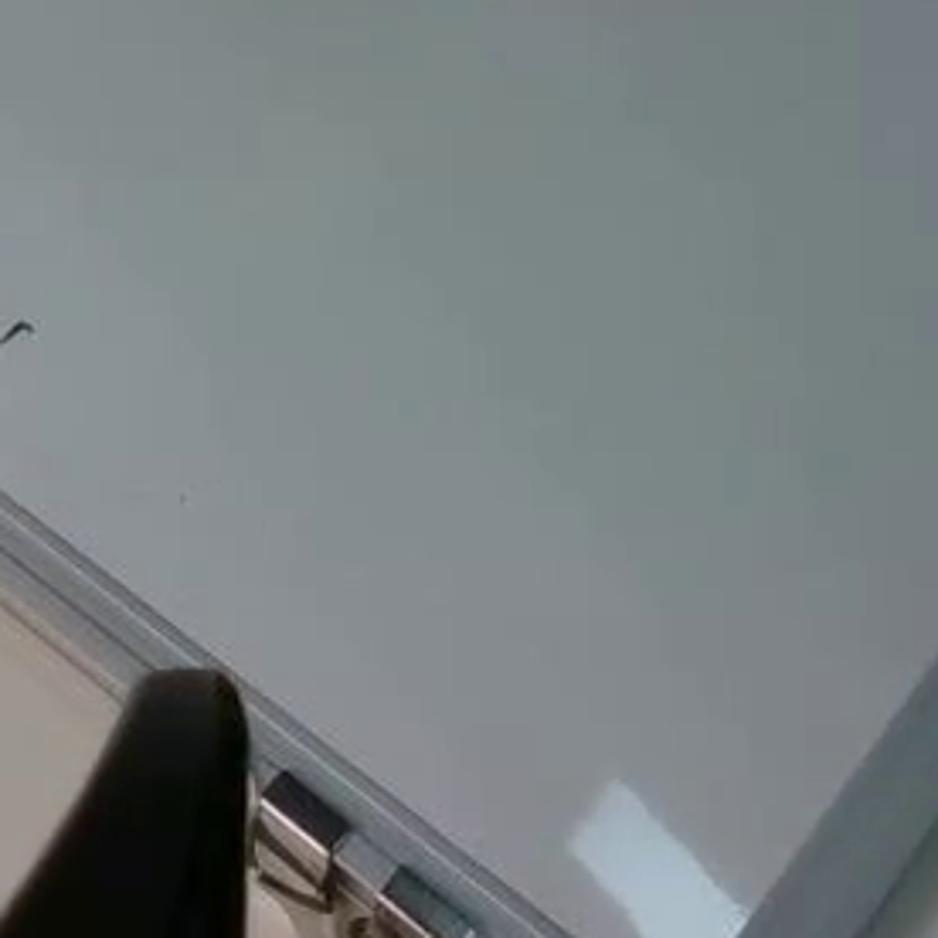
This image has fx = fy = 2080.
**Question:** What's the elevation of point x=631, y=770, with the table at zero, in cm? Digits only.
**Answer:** 0.0

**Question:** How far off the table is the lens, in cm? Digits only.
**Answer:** 39.2

